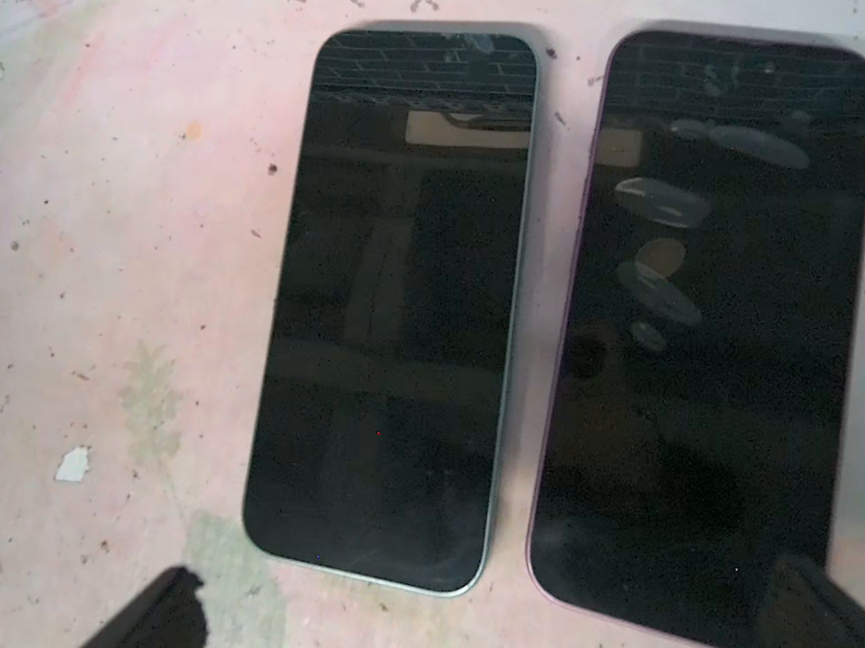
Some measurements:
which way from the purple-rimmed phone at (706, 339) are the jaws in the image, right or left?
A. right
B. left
B
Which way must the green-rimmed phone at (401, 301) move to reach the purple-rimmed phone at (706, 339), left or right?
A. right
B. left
A
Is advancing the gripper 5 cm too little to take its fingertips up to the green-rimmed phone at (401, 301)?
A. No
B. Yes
B
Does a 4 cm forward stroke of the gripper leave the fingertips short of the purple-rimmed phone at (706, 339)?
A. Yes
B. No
A
